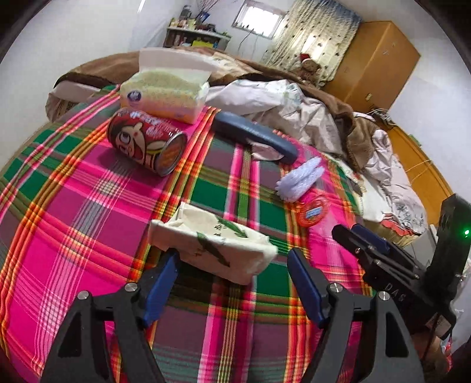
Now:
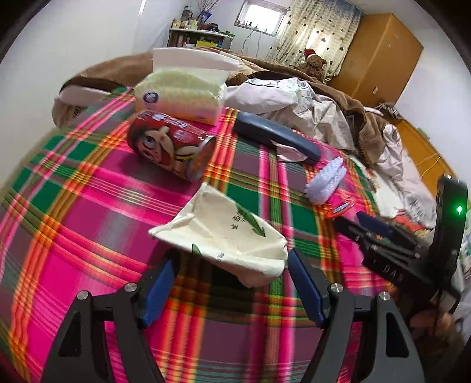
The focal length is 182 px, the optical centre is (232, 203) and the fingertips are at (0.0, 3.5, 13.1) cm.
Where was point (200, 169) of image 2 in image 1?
[171, 164]
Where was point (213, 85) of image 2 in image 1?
[194, 85]
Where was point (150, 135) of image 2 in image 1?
[126, 131]
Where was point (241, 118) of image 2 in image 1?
[220, 117]
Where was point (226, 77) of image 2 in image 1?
[209, 78]
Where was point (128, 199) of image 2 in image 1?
[104, 189]
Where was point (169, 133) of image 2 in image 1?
[142, 129]
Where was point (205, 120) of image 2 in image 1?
[183, 118]
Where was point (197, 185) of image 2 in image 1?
[167, 179]
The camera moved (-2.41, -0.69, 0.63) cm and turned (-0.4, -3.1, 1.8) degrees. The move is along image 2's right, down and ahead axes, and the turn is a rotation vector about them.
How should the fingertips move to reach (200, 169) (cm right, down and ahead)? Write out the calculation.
Same point in image 1: (171, 164)
Lens distortion: too large to triangulate
Estimated depth ≈ 17.6 cm
Right of the camera ≈ -3.2 cm
Down from the camera ≈ -3.4 cm
Offset = (right, down, depth) − fingertips = (-3.2, -3.4, 17.6) − (0.0, 3.5, 13.1) = (-3.2, -6.9, 4.5) cm
Between the fingers? no
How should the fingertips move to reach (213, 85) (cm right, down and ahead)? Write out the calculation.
Same point in image 1: (194, 85)
Lens distortion: too large to triangulate
Estimated depth ≈ 22.9 cm
Right of the camera ≈ -2.9 cm
Down from the camera ≈ -17.7 cm
Offset = (right, down, depth) − fingertips = (-2.9, -17.7, 22.9) − (0.0, 3.5, 13.1) = (-2.9, -21.2, 9.8) cm
Between the fingers? no
